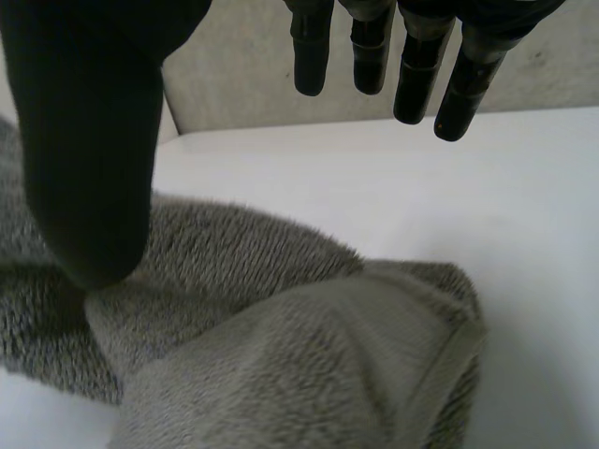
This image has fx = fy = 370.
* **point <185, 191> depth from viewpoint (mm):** 592
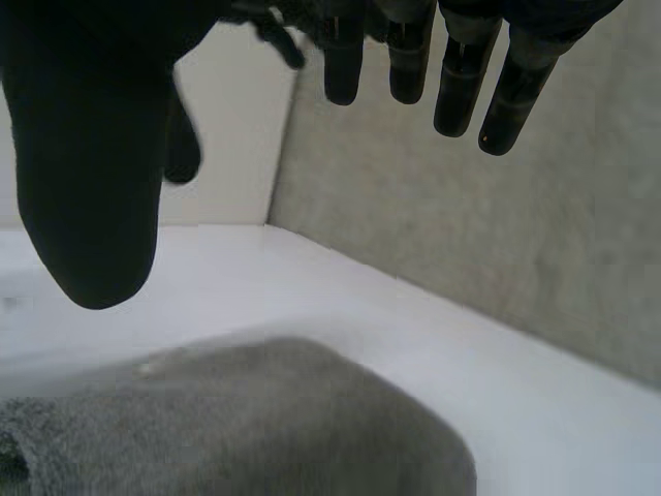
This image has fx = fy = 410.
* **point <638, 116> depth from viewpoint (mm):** 533
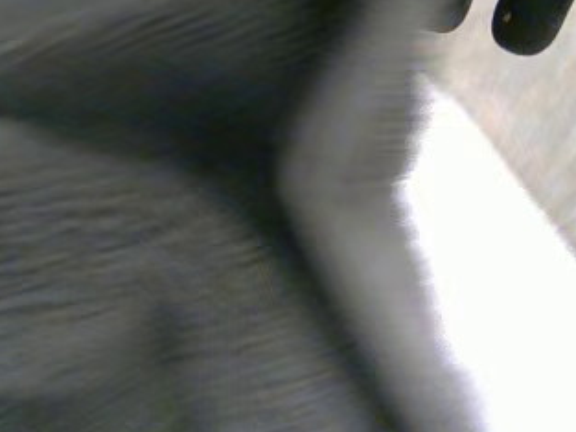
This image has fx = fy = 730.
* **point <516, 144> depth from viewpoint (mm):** 722
